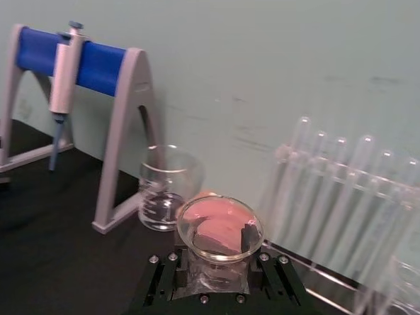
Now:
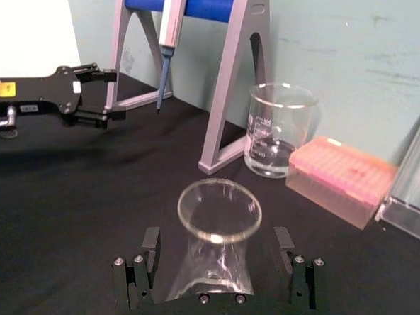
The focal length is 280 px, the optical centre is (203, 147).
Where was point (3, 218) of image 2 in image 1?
out of view
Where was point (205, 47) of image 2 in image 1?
[103, 105]
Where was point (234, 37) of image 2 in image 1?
[120, 111]
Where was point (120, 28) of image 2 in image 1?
[10, 86]
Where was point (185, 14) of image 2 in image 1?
[76, 84]
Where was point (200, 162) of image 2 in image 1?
[94, 223]
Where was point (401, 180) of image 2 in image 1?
[267, 225]
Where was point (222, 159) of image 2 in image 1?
[116, 217]
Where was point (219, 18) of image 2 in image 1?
[107, 92]
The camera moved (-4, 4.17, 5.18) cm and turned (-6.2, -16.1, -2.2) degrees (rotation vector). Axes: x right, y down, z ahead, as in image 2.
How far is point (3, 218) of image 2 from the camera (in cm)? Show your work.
Match in image 1: out of view, so can't triangulate
Estimated depth ≈ 32.6 cm
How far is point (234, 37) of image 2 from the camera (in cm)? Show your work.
Match in image 1: (120, 111)
Lens distortion: small
With the camera's turn undone = (120, 111) rotated by (6.2, 16.1, 2.2) degrees = (202, 80)
Shift in y = 80 - 37 = 43 px
Pixels from centre = 80 - 147 = -67 px
Depth = (focal length × move down - pixels from centre × move ahead) / shift = (280 × 4.17 - (-67) × 5.18) / 43 = (1167.6 - (-347.06)) / 43 = 1514.66 / 43 = 35.2 cm
